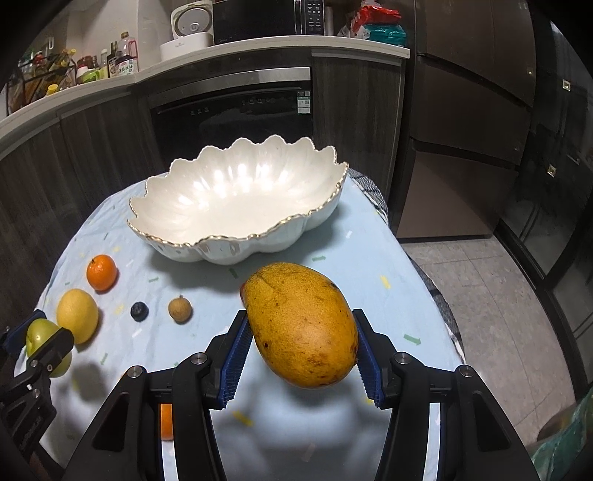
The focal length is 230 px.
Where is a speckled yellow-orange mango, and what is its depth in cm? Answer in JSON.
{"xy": [301, 319], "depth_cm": 9.0}
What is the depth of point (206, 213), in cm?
30.8
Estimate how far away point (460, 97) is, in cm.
51.5
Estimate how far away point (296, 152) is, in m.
0.344
